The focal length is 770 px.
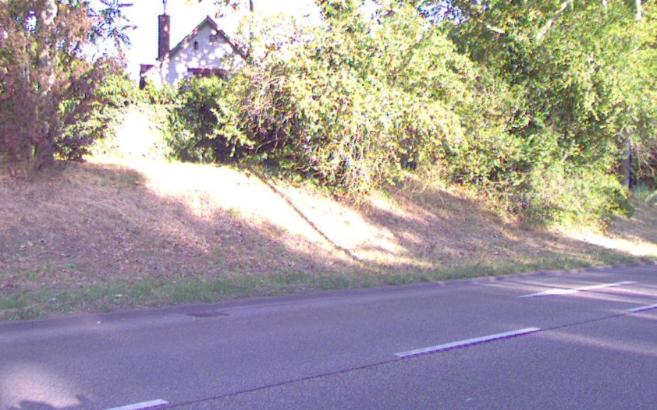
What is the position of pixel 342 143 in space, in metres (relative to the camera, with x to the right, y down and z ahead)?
(0.31, -1.47, 19.54)

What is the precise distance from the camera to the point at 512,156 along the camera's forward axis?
89.5ft

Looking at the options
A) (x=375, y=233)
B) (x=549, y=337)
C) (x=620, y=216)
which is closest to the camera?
(x=549, y=337)

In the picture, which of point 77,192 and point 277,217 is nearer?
point 77,192

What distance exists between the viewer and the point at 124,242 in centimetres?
1388

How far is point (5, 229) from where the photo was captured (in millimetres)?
12822

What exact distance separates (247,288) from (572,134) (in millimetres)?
19375

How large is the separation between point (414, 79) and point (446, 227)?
4.05m

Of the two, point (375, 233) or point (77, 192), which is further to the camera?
point (375, 233)

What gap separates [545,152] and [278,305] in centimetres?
1685

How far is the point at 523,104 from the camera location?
2769 cm

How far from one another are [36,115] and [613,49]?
2087 centimetres

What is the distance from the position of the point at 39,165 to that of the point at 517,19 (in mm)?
20588

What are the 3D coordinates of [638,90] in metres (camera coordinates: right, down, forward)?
(9.48, -3.43, 26.23)

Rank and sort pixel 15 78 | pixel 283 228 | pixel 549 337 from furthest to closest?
pixel 283 228 → pixel 15 78 → pixel 549 337

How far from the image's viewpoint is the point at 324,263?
16.0 m

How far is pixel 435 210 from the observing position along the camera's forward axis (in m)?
23.7

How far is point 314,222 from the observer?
18824mm

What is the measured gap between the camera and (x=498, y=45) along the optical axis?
3271 cm

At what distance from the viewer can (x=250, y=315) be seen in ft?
34.1

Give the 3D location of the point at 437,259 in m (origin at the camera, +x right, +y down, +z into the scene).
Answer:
(2.37, 1.18, 18.21)

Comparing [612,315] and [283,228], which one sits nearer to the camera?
[612,315]

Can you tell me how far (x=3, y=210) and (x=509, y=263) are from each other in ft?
37.1
